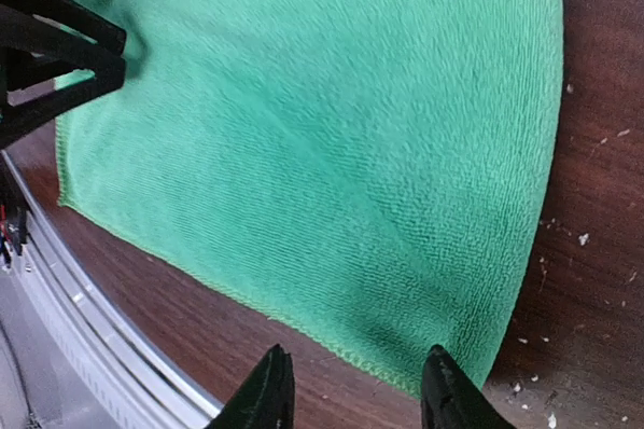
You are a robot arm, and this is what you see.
Which way, and how far, should the hand shift sideways to be centered on the green towel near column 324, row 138? (in meters)

Left 0.010 metres.

What's the distance from my viewpoint to the green towel? (in meters)

About 0.118 metres.

To have my jaws aim straight at the green towel, which way in my camera view: up or down?

Up.

